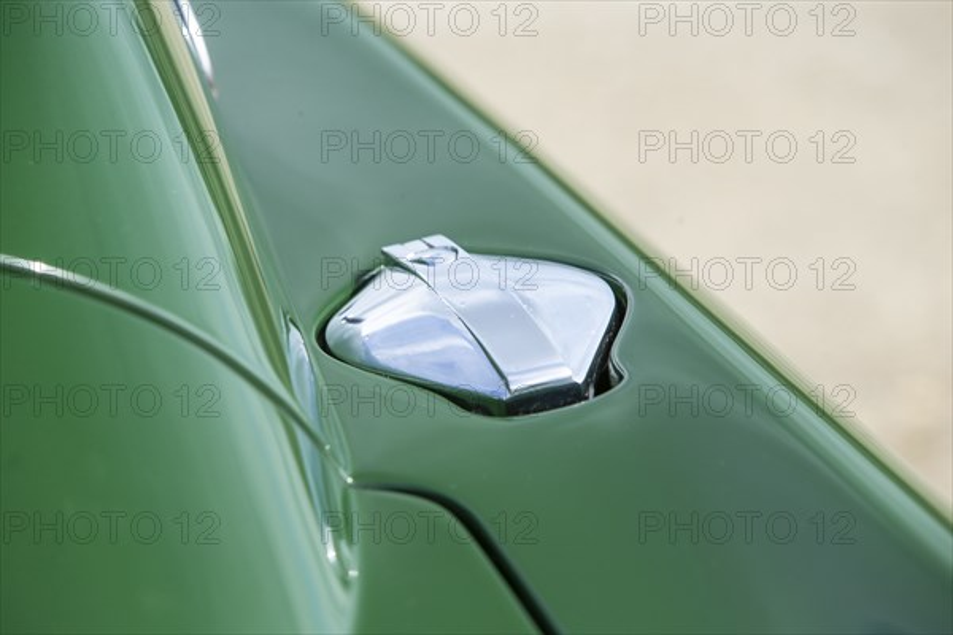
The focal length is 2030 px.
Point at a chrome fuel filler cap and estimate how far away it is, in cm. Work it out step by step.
Position in the image: (480, 327)
Endpoints: (340, 311), (610, 340)
Span in the image = sqrt((610 - 340)**2 + (340 - 311)**2) = 272 px
Actual span ~ 9.0 cm
Distance = focal length * actual span / span in the image = 2030 * 9.0 / 272 = 67.2 cm
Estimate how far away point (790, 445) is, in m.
0.640
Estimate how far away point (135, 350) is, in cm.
60.6
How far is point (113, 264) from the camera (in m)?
0.632
